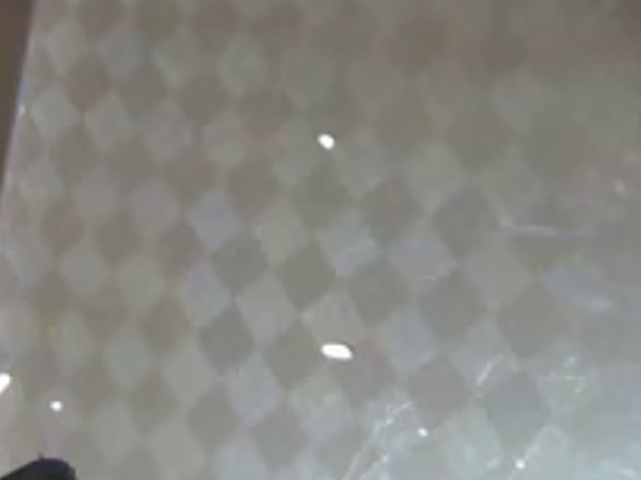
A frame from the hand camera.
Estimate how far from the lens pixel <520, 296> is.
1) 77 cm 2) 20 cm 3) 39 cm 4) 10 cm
2) 20 cm
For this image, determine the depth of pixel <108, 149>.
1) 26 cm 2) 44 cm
1) 26 cm
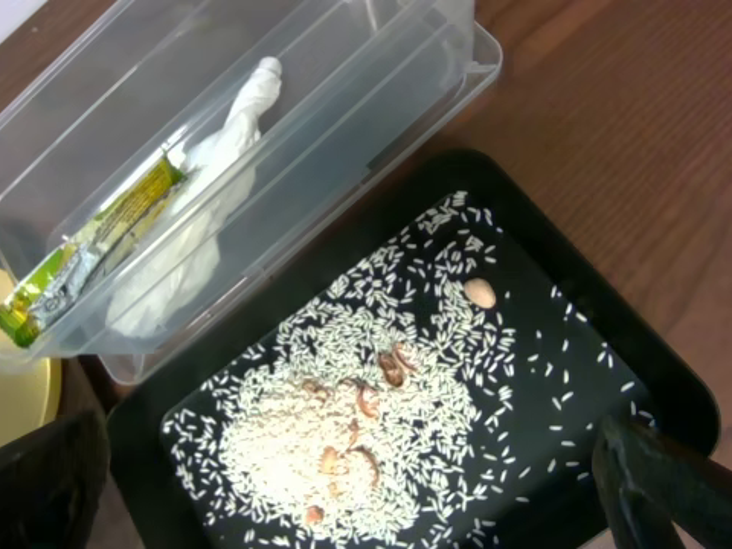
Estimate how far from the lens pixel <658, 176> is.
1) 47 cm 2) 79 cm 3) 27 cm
3) 27 cm
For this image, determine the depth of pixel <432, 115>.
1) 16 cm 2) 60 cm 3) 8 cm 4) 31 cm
4) 31 cm
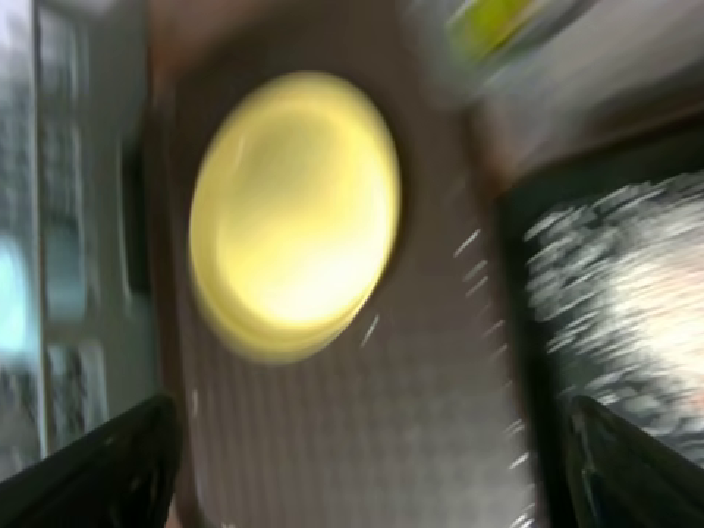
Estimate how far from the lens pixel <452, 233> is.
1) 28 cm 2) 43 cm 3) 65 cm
1) 28 cm
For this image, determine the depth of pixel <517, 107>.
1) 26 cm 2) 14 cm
1) 26 cm
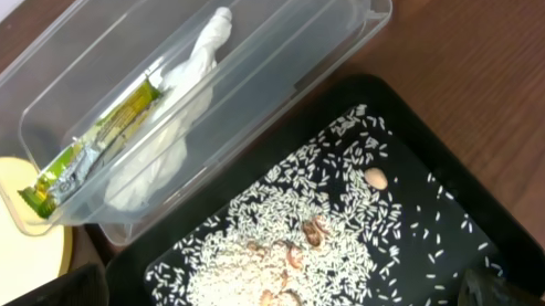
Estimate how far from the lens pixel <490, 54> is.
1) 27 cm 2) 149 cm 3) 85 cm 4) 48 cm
1) 27 cm
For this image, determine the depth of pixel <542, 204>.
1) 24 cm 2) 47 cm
1) 24 cm
